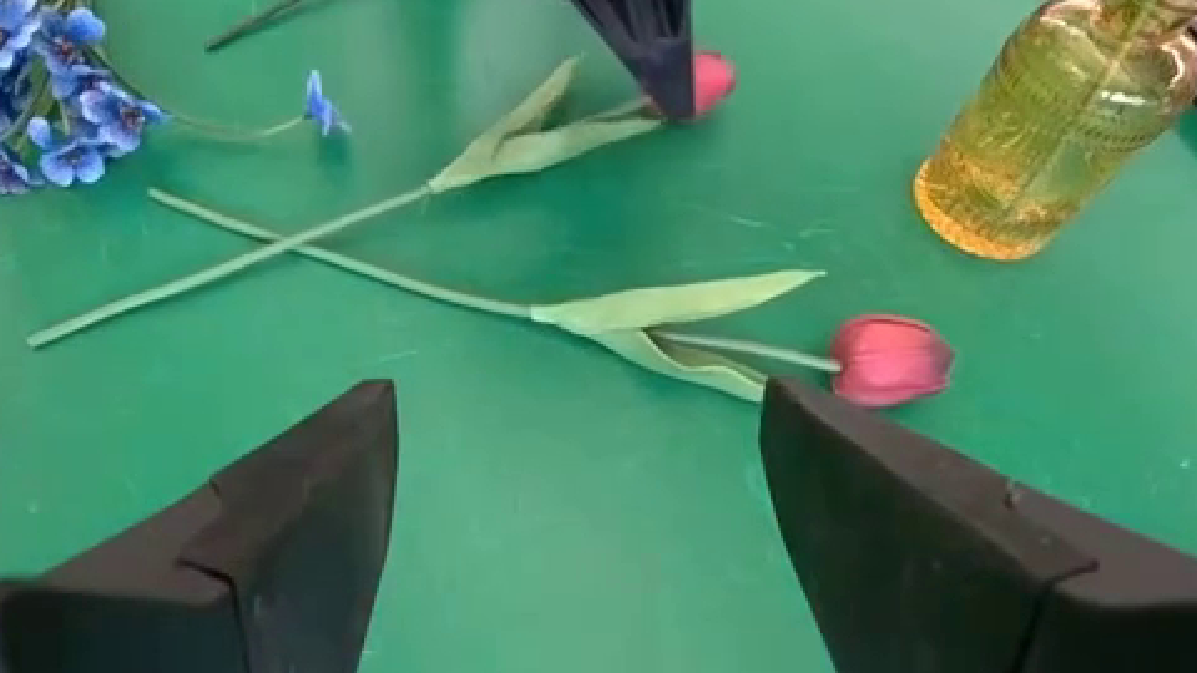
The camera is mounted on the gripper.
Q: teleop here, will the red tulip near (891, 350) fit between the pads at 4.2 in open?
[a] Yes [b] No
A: [a] Yes
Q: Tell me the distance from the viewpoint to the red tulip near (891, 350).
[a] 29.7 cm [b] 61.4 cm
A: [a] 29.7 cm
